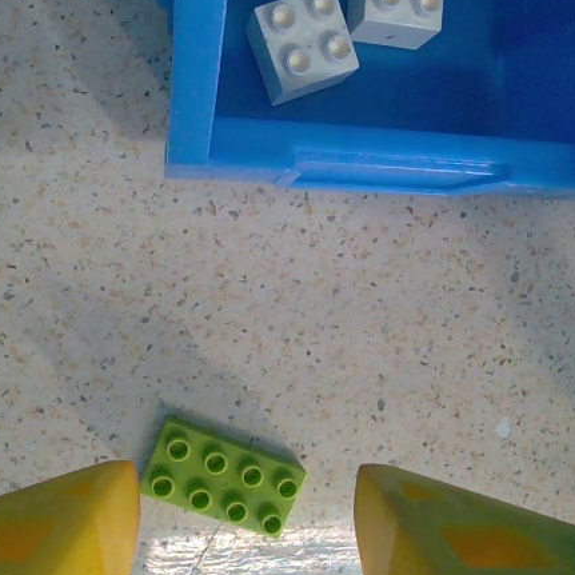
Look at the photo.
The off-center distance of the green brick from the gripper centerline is 0.4 inches to the left.
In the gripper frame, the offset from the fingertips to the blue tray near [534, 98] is 4.1 inches to the right, 2.1 inches up and 5.4 inches forward.
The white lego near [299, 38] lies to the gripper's right.
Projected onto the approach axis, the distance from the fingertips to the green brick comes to 3.4 inches.
